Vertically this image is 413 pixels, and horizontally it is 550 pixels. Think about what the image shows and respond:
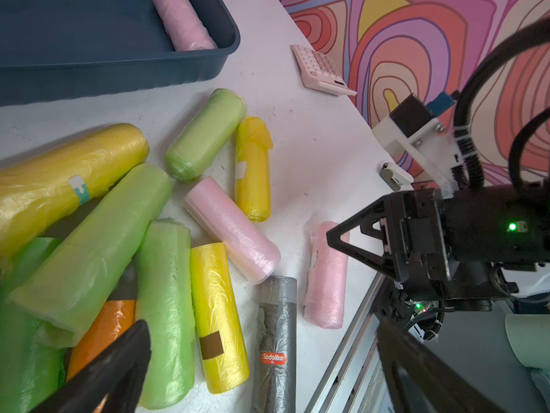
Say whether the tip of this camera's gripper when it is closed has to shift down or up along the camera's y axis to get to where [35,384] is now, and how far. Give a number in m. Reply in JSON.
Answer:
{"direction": "down", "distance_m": 0.069}

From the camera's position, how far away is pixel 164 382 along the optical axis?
0.185 m

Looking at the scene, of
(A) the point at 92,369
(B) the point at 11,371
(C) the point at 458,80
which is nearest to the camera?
(A) the point at 92,369

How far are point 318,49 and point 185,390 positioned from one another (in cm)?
74.3

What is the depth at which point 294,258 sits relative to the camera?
34.9cm

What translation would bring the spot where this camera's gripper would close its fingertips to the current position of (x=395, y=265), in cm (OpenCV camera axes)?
(10.7, -0.2, 10.8)

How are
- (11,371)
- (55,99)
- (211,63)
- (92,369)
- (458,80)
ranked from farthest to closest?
(458,80), (211,63), (55,99), (11,371), (92,369)

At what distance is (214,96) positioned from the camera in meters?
0.319

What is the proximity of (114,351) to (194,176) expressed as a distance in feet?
0.726

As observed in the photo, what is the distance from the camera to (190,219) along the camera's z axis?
28.6cm

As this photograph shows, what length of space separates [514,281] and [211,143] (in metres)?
0.424

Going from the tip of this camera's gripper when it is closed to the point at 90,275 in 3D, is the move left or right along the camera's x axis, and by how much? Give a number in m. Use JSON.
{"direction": "left", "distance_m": 0.134}

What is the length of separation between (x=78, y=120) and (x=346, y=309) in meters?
0.432

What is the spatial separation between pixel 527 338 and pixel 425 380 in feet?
2.440

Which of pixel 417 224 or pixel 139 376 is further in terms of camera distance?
pixel 417 224

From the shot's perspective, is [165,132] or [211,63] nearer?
[165,132]

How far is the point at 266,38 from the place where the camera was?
49.9cm

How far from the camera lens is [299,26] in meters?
0.648

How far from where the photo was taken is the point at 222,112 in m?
0.312

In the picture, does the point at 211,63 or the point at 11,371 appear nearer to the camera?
the point at 11,371

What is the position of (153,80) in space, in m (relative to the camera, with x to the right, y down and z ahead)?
(-0.162, -0.156, 0.294)

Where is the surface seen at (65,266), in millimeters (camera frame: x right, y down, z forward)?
(-155, 42, 162)

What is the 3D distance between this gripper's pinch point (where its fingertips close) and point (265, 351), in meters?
0.181

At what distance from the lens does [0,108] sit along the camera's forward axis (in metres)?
0.219

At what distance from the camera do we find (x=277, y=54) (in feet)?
1.633

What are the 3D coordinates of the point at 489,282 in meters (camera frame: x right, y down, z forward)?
(0.281, 0.094, 0.324)

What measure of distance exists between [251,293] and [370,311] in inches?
8.46
